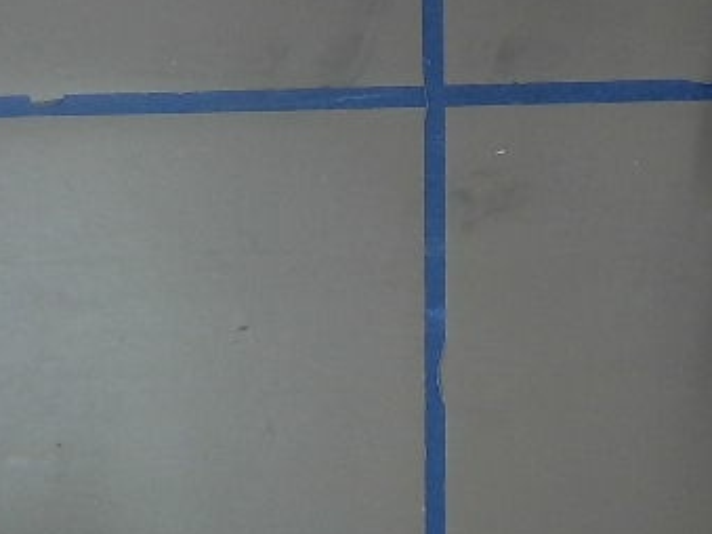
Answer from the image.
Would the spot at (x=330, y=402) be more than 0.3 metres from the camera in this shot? yes
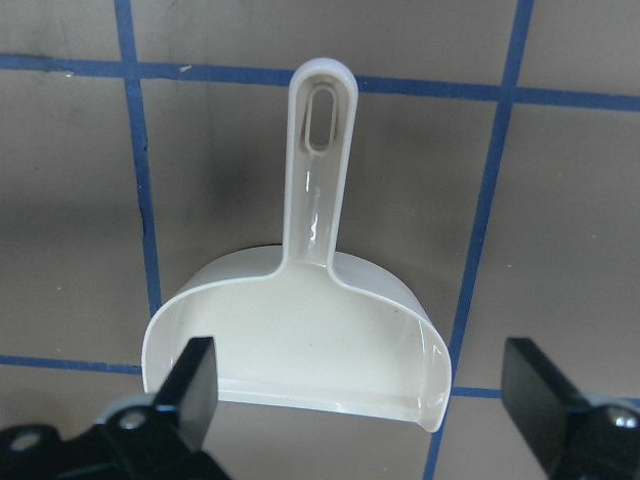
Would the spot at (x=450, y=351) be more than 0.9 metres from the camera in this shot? no
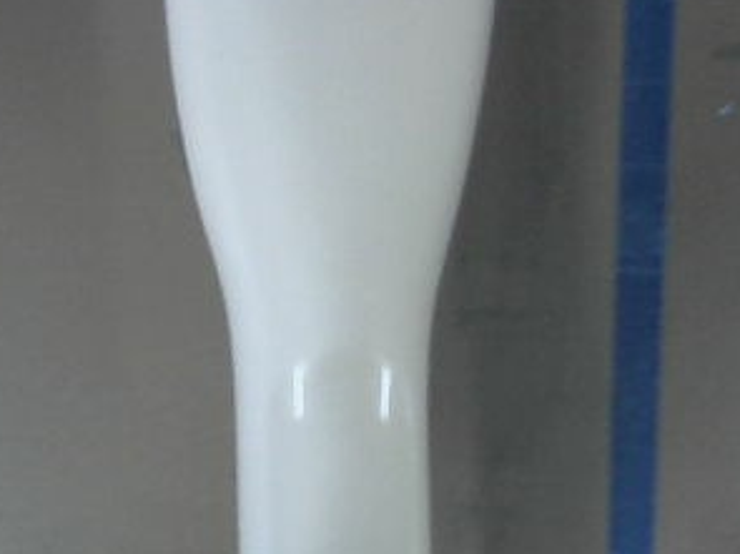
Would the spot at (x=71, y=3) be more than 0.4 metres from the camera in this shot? no
